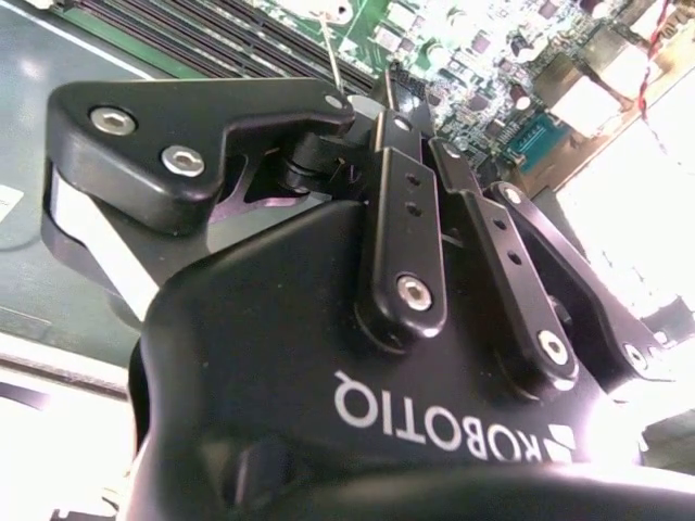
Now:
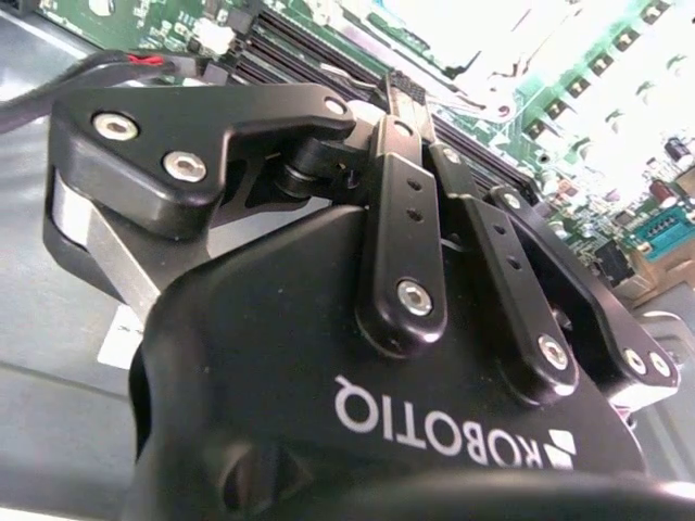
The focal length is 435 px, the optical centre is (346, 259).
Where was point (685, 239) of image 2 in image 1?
[552, 145]
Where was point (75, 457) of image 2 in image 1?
out of view
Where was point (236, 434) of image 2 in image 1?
on the gripper
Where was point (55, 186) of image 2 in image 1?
on the gripper
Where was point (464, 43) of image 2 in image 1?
out of view
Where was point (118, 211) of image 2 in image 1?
moved
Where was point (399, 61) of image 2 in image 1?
out of view
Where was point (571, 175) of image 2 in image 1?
[429, 82]
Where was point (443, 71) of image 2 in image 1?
out of view
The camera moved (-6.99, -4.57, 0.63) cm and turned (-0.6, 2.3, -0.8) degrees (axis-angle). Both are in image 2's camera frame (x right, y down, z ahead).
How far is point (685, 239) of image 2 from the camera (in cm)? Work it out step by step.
In image 1: (552, 145)
Lens distortion: small
With the camera's turn undone = (552, 145) rotated by (0.6, -2.3, 0.8) degrees = (533, 145)
Shift in x = 533 - 685 = -152 px
Pixels from centre = 533 - 346 = 187 px
Depth = (focal length × move right - pixels from centre × move ahead) / shift = (435 × (-6.99) - 187 × 0.63) / (-152) = (-3040.65 - 117.81) / (-152) = -3158.46 / (-152) = 20.8 cm
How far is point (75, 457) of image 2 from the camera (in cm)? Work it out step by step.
In image 1: out of view, so can't triangulate
Depth by eye ≈ 8.3 cm
